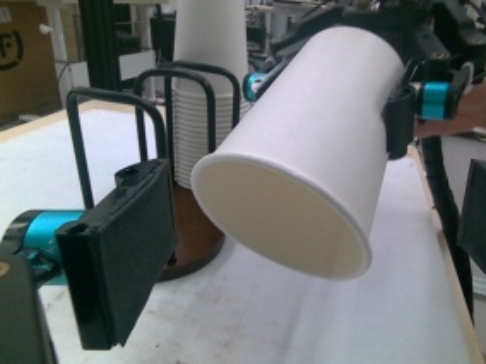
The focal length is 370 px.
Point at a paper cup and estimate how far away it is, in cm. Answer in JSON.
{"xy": [288, 182], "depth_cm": 11.3}
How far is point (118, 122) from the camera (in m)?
0.545
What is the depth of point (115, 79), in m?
1.370
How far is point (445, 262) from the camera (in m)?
0.310
